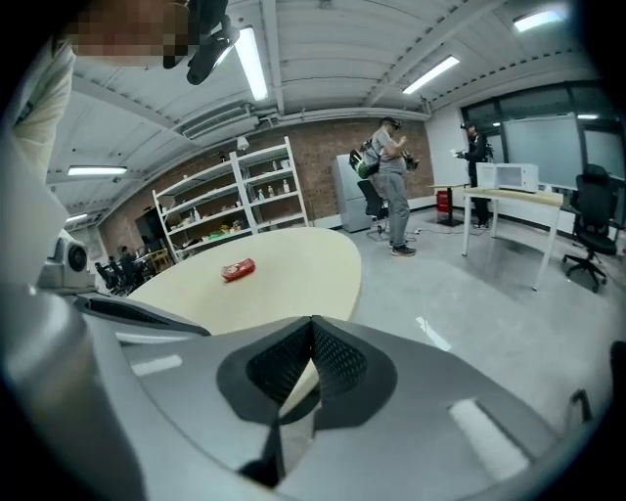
Distance from camera: which is greater, point (434,289) or point (194,241)? Tell me briefly.
My answer is point (194,241).
What's the distance from my viewpoint to point (229,308)? Tell me briefly.
Its depth is about 0.9ft.
Quick one: depth of point (239,180)? Tell me briefly.
Maybe 7.4ft.
